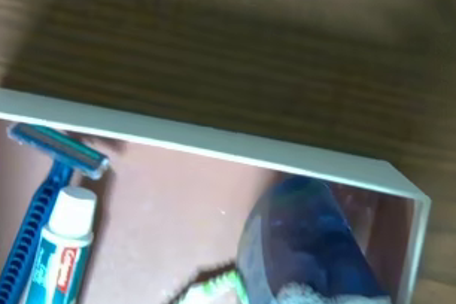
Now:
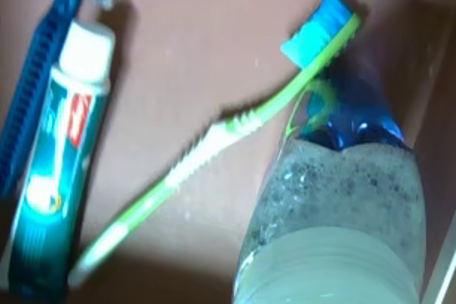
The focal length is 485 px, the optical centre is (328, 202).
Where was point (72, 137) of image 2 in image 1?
[60, 285]
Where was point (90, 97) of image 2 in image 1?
[76, 249]
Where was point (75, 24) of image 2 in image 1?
[63, 192]
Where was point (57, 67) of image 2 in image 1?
[47, 228]
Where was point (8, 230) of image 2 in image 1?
out of view
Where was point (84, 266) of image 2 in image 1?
out of view
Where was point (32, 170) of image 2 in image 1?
out of view
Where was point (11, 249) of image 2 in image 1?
out of view
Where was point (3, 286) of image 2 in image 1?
out of view
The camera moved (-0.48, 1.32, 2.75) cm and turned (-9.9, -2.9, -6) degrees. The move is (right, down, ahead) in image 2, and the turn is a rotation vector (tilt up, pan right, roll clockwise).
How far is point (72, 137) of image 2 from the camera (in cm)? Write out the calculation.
In image 1: (60, 285)
Lens distortion: small
Without the rotation = (60, 285) rotated by (9.9, 2.9, 6) degrees = (91, 173)
Parallax in y = 173 - 137 = 36 px
Pixels from centre = 173 - 202 = -29 px
Depth = (focal length * move down - pixels from centre * move ahead) / parallax = (485 * 1.32 - (-29) * 2.75) / 36 = (640.2 - (-79.75)) / 36 = 719.95 / 36 = 20.0 cm
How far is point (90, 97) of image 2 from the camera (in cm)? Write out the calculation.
In image 1: (76, 249)
Lens distortion: small
Without the rotation = (76, 249) rotated by (9.9, 2.9, 6) degrees = (107, 140)
Parallax in y = 140 - 97 = 43 px
Pixels from centre = 140 - 202 = -62 px
Depth = (focal length * move down - pixels from centre * move ahead) / parallax = (485 * 1.32 - (-62) * 2.75) / 43 = (640.2 - (-170.5)) / 43 = 810.7 / 43 = 18.9 cm
